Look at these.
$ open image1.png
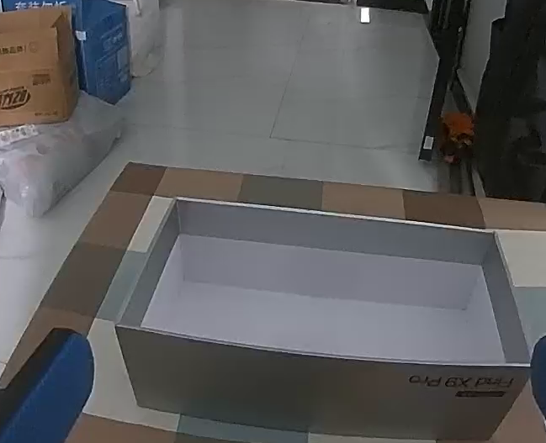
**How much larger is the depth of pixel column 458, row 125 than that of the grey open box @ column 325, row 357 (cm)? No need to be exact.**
about 105 centimetres

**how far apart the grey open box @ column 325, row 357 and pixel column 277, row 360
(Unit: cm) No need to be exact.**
about 2 centimetres

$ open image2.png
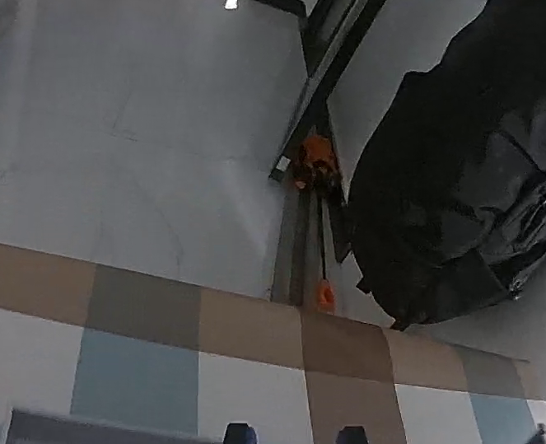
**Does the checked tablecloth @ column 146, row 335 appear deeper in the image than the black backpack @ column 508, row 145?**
no

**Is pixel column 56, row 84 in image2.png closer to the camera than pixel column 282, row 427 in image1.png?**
no

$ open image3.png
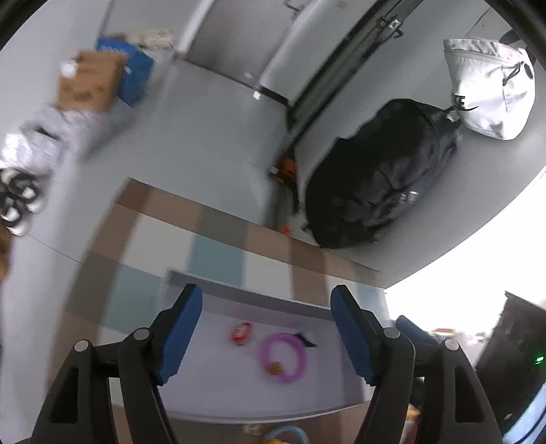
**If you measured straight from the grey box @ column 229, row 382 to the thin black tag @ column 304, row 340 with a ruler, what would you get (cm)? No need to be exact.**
about 9 centimetres

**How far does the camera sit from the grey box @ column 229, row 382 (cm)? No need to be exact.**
about 16 centimetres

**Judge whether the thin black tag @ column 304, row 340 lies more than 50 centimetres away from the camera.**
no

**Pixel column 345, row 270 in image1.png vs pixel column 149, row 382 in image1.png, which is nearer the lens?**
pixel column 149, row 382 in image1.png

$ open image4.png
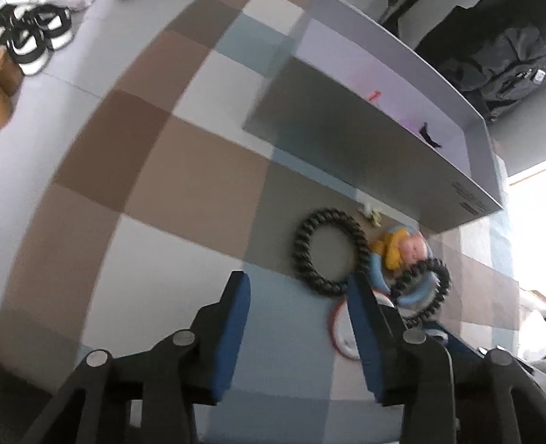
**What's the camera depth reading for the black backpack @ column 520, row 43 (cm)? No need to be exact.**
about 30 centimetres

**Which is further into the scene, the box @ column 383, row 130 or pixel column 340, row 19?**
pixel column 340, row 19

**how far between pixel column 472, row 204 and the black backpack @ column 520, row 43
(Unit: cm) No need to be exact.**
about 42 centimetres

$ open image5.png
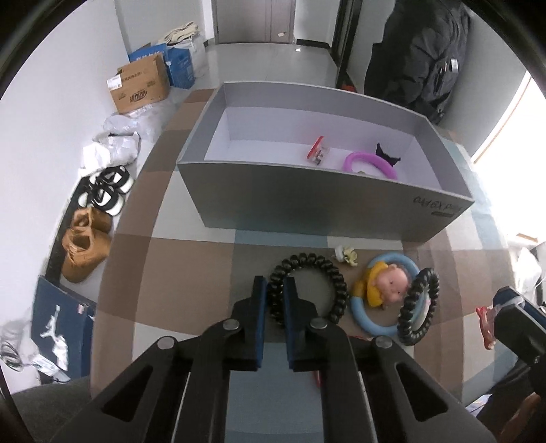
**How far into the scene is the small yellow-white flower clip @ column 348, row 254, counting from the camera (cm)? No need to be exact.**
about 13 centimetres

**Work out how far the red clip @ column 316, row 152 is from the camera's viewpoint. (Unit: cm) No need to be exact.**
about 16 centimetres

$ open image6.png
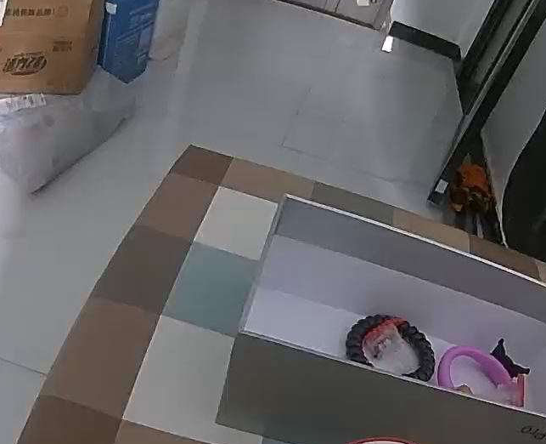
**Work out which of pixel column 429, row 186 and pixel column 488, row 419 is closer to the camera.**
pixel column 488, row 419

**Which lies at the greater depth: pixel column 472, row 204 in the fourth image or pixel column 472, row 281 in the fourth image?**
pixel column 472, row 281 in the fourth image

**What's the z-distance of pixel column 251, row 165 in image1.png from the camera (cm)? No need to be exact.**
about 121 centimetres

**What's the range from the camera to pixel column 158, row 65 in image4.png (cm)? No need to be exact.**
about 16 centimetres

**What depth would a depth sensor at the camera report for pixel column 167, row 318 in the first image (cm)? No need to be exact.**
about 29 centimetres

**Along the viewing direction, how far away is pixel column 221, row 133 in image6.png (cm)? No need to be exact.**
about 129 centimetres

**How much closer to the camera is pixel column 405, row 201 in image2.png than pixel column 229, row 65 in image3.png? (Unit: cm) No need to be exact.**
133 centimetres

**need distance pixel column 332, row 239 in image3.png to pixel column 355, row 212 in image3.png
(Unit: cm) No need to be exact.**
about 10 centimetres

